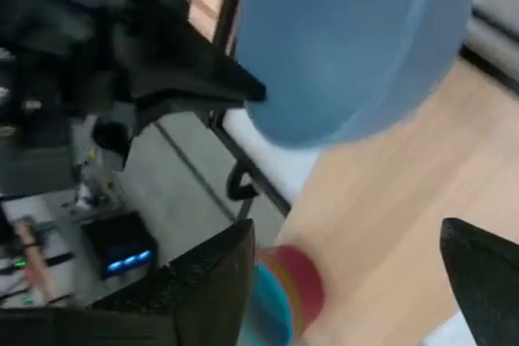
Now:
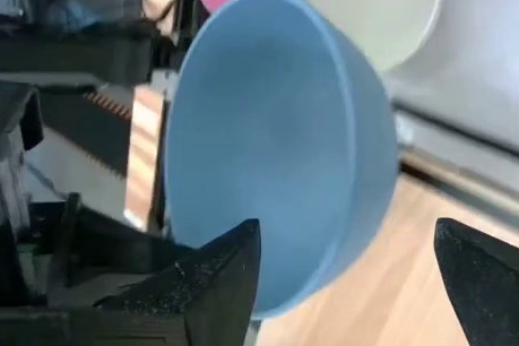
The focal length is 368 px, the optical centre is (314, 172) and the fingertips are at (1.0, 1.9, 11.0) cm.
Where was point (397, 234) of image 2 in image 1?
[443, 133]
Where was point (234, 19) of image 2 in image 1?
out of view
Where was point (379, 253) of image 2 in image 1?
[419, 149]
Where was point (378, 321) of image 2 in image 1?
[408, 218]
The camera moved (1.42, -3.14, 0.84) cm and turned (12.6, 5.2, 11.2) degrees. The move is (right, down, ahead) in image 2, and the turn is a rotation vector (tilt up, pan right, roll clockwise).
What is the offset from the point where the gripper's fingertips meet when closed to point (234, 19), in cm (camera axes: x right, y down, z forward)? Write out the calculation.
Match in image 1: out of view, so can't triangulate
Depth by eye ≈ 18.2 cm
Right of the camera = (x − centre x) × depth / focal length = (234 − 314) × 18.2 / 368 = -4.0 cm
Down from the camera = (y − centre y) × depth / focal length = (19 − 172) × 18.2 / 368 = -7.6 cm
From the fingertips = (right, down, depth) − fingertips = (-4.0, -7.6, 18.2) − (1.0, 1.9, 11.0) = (-5.0, -9.5, 7.2) cm
Between the fingers? no
